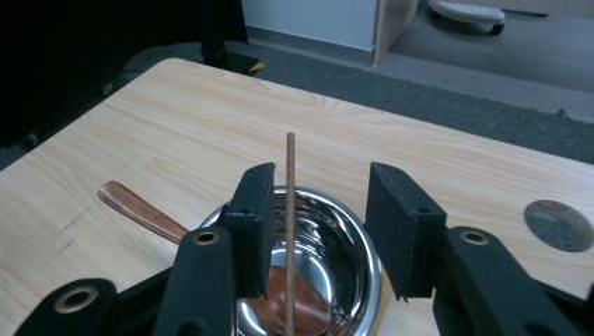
How much more depth does the surface at 73,189 have than the steel bowl near 350,258?
A. 0.115 metres B. 0.056 metres
A
Is the surface at 119,44 less than 0.59 metres from the camera?
A. No B. Yes
A
Which of the surface at 209,146 and the spoon near 135,209 is the camera farther from?
A. the spoon near 135,209 B. the surface at 209,146
B
So how far away from us is the surface at 583,95 in this picture?
A. 1.191 metres B. 9.206 metres C. 4.656 metres D. 2.354 metres
A
How far into the scene is the surface at 415,95, counting from the camera?
A. 0.459 metres B. 0.274 metres C. 0.769 metres D. 1.287 metres
D
What's the depth to the surface at 437,91?
A. 1.290 metres B. 0.891 metres C. 0.615 metres
A
